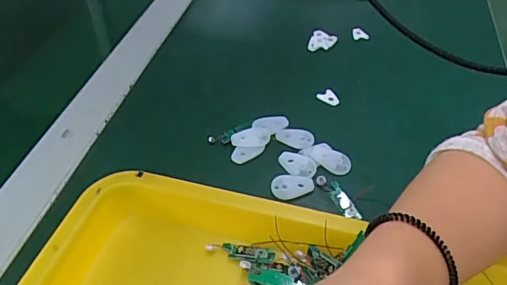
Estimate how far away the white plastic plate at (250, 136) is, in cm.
42.7
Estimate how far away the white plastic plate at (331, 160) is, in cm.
40.9
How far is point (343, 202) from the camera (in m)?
0.380
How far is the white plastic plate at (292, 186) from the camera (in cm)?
39.0
